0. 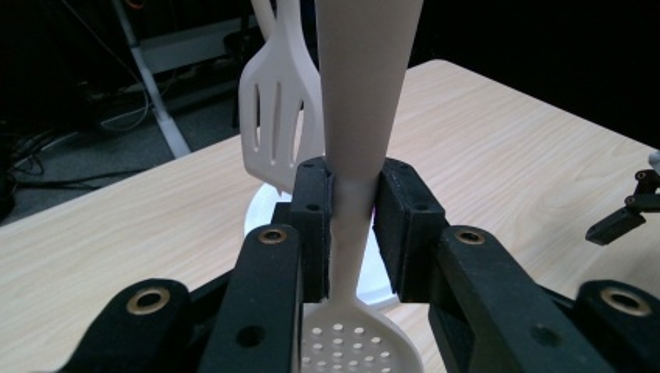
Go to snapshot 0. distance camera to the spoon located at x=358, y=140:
8.7 centimetres
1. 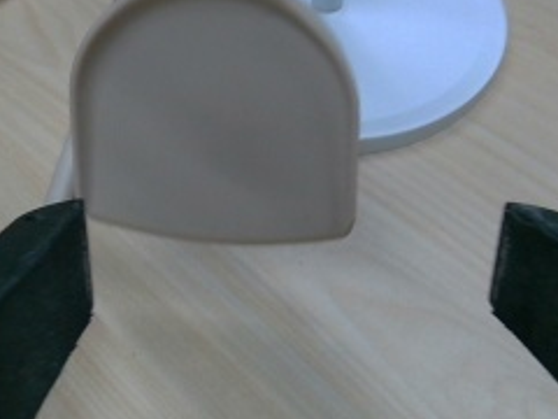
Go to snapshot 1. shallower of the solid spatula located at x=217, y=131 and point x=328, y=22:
The solid spatula located at x=217, y=131
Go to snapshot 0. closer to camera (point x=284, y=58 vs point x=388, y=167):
Point x=388, y=167
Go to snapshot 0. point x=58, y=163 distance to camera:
146.1 centimetres
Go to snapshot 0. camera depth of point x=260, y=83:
22.8 centimetres
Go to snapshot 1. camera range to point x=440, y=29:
29.5 centimetres
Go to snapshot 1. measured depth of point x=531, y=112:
28.0 centimetres
